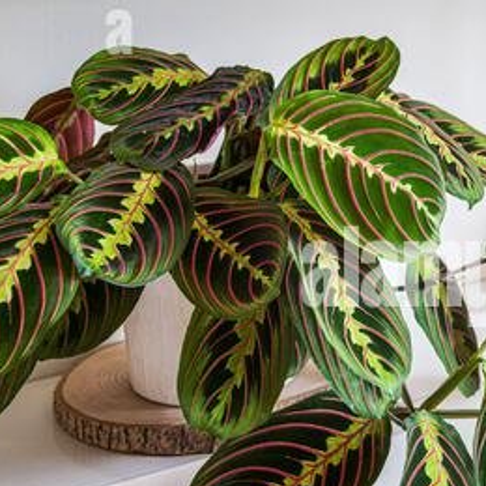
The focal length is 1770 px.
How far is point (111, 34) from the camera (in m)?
1.265
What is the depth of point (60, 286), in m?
0.975
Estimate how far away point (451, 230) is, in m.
1.466
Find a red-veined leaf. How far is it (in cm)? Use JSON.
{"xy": [285, 483], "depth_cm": 104.9}
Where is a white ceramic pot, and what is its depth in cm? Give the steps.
Location: (157, 341)
Opposite edges: (152, 399), (165, 275)
Span in pixels = sqrt((165 - 152)^2 + (399 - 275)^2) = 125 px
Actual span ≈ 8.3 cm
Distance = focal length * actual span / span in pixels = 1770 * 8.3 / 125 = 117.5 cm
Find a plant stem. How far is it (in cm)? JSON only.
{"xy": [460, 372], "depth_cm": 110.6}
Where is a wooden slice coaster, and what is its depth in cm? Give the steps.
Location: (120, 412)
Opposite edges: (62, 380), (210, 451)
Span in pixels = sqrt((210 - 62)^2 + (451 - 380)^2) = 164 px
Actual span ≈ 11.0 cm
Distance = focal length * actual span / span in pixels = 1770 * 11.0 / 164 = 118.7 cm
